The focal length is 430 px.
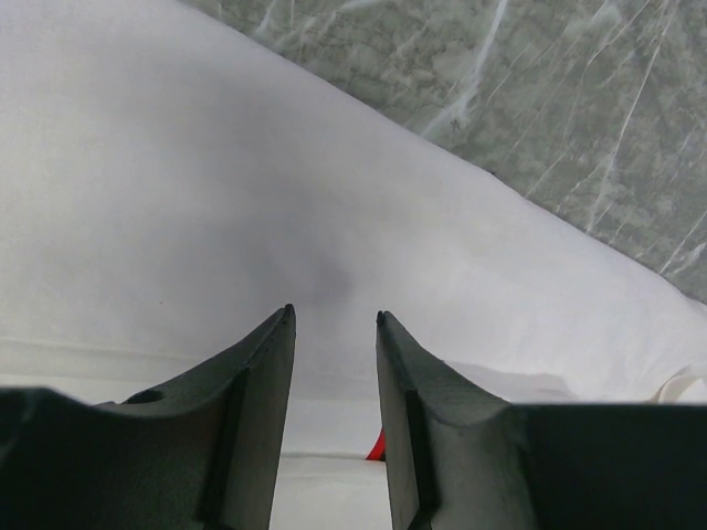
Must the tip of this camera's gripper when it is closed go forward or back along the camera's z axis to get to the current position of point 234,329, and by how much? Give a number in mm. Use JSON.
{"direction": "forward", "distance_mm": 25}

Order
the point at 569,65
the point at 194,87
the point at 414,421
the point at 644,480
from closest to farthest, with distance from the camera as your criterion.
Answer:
the point at 644,480, the point at 414,421, the point at 194,87, the point at 569,65

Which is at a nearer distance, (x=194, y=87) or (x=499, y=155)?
(x=194, y=87)

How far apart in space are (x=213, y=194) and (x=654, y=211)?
274 mm

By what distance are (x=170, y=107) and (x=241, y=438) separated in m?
0.104

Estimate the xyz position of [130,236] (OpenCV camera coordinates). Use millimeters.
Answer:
(-73, -10, 143)

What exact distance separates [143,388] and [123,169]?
0.084 m

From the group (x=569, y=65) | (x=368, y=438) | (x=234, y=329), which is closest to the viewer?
(x=234, y=329)

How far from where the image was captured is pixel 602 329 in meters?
0.300

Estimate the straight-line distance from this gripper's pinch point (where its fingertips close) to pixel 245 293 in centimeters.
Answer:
4.2

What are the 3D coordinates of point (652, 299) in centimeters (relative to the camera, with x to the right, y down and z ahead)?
(22.3, 2.4, 31.8)

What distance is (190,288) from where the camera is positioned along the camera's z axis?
0.159m

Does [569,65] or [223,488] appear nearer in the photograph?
[223,488]

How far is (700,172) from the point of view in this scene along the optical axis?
0.282 m

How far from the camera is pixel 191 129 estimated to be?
5.43 inches

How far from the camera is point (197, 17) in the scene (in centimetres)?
12.7

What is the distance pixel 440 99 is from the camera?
17.4 cm

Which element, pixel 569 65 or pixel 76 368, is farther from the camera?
pixel 569 65

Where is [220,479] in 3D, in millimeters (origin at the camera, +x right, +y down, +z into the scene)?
(-21, 34, 68)

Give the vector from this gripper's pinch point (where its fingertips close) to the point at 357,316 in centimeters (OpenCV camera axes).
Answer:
(0.8, 0.5, 4.9)

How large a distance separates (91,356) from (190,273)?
4.5 cm

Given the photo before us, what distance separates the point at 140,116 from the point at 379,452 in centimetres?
20.5

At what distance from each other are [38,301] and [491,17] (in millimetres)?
194

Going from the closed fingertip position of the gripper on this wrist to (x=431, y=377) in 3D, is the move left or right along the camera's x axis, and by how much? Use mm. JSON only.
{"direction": "right", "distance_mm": 22}

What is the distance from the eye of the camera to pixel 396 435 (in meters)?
0.085

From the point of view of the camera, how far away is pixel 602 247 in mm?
263

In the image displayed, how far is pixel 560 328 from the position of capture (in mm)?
273
